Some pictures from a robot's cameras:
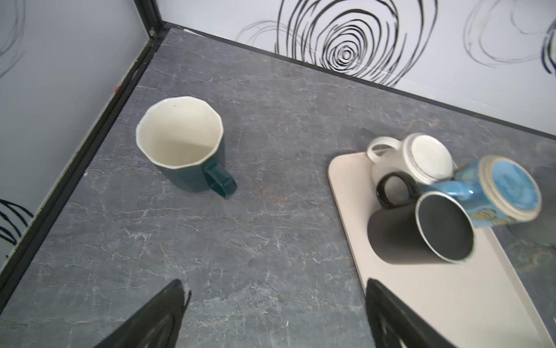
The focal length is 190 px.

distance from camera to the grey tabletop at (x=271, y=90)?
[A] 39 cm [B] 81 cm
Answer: [A] 39 cm
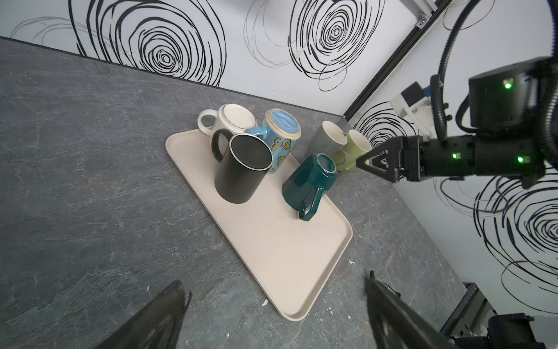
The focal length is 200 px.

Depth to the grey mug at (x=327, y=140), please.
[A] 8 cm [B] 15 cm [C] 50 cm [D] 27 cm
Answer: [C] 50 cm
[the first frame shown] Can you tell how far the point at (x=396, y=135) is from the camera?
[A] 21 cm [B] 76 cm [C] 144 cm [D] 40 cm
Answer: [D] 40 cm
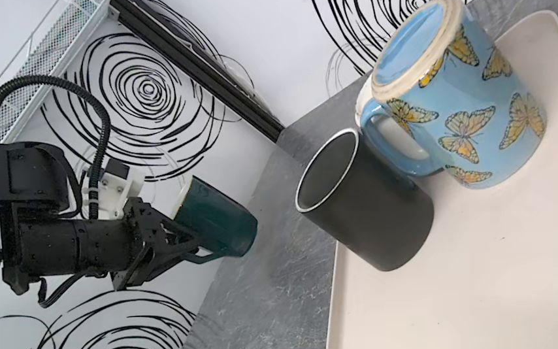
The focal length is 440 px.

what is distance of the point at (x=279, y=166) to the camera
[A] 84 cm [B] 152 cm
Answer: [A] 84 cm
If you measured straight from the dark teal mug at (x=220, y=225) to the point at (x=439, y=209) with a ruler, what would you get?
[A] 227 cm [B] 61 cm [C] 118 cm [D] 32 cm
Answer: [D] 32 cm
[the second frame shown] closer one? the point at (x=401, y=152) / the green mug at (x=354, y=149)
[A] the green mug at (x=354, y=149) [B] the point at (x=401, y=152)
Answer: [B] the point at (x=401, y=152)
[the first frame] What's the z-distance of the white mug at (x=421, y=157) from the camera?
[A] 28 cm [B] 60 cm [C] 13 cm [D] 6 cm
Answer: [A] 28 cm
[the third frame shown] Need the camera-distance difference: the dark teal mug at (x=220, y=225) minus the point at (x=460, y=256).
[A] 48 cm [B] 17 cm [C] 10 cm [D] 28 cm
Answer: [D] 28 cm
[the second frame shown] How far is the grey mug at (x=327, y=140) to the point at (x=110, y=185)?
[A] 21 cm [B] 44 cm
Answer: [B] 44 cm
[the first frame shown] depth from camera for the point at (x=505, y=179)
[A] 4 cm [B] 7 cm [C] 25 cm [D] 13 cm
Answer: [C] 25 cm
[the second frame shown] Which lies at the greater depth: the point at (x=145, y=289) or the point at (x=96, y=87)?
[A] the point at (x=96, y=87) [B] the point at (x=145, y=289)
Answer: [A] the point at (x=96, y=87)
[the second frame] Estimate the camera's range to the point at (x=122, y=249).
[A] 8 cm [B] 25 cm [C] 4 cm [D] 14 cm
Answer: [B] 25 cm
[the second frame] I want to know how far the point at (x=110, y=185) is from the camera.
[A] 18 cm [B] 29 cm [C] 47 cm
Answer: [B] 29 cm
